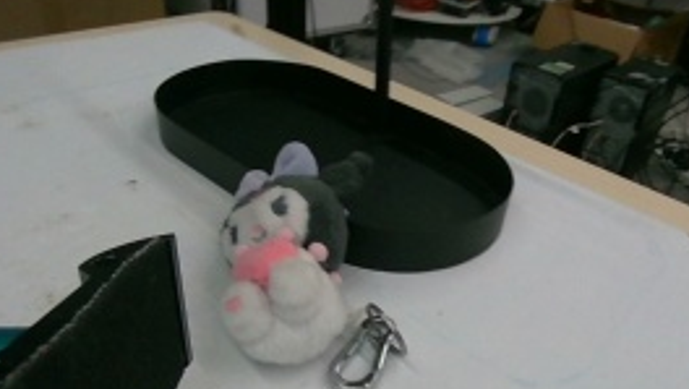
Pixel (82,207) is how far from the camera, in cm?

36.7 centimeters.

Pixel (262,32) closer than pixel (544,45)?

Yes.

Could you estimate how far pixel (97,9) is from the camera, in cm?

193.7 centimeters.

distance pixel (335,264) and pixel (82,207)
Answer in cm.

17.9 centimeters.

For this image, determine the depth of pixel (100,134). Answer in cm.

45.2 centimeters.

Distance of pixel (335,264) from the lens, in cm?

28.6 centimeters.

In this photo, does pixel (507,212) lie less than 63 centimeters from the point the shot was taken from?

Yes.

